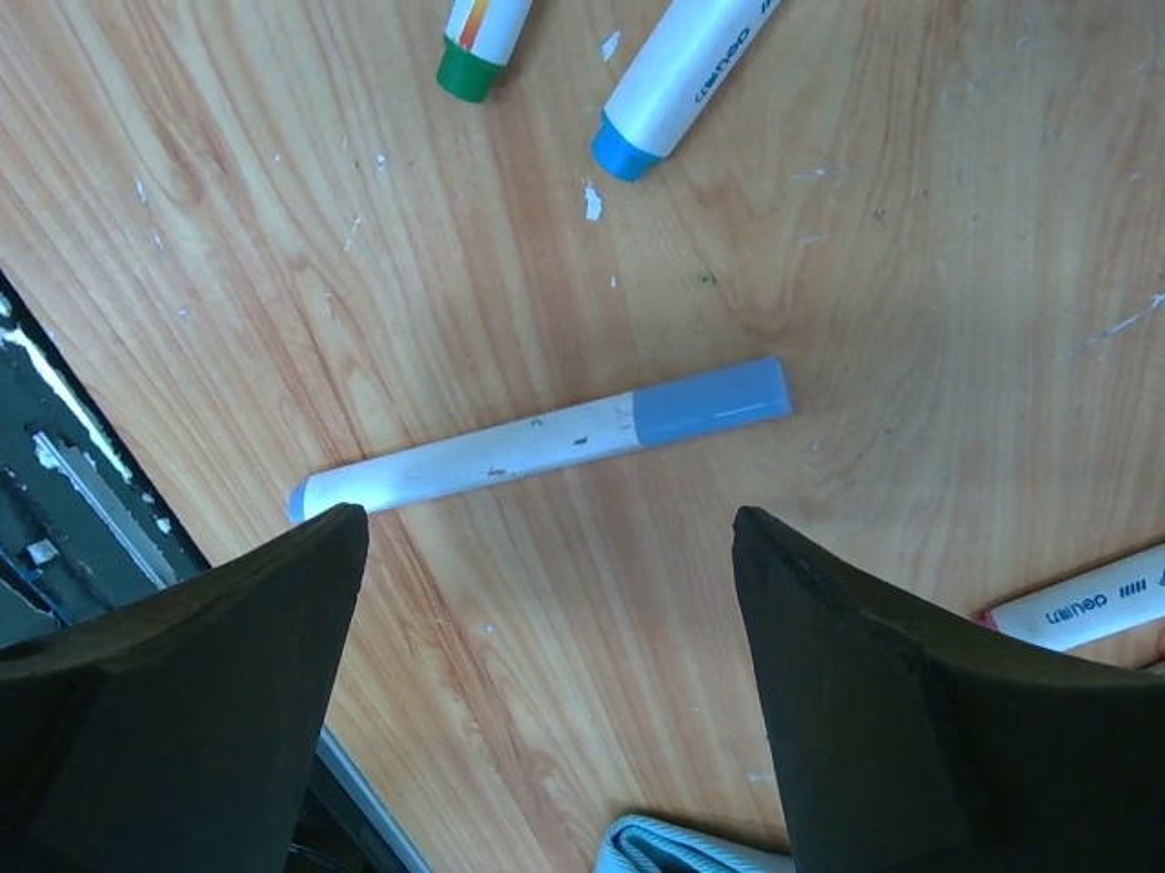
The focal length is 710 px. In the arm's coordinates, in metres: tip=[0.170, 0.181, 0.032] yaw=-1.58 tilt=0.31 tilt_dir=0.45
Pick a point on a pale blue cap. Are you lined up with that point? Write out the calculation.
Pale blue cap: pixel (616, 155)
Spot straight below the gripper: (562, 465)
Gap right in the image ~ 0.011 m
Gap up in the image ~ 0.072 m
Image right, in the arm's axes = (cos(yaw), sin(yaw)) = (cos(-1.58), sin(-1.58)) = (-0.009, -1.000)
Image up, in the arm's axes = (-sin(yaw), cos(yaw)) = (1.000, -0.009)
Move = gap right * image right + gap up * image up = 0.011 * (-0.009, -1.000) + 0.072 * (1.000, -0.009) = (0.072, -0.012) m
Goal = tip + move = (0.170, 0.181) + (0.072, -0.012) = (0.242, 0.169) m
Distance to move = sqrt(0.072**2 + (-0.012)**2) = 0.073 m
Lined up (within 0.02 m)? 0.073 >= 0.02, so no
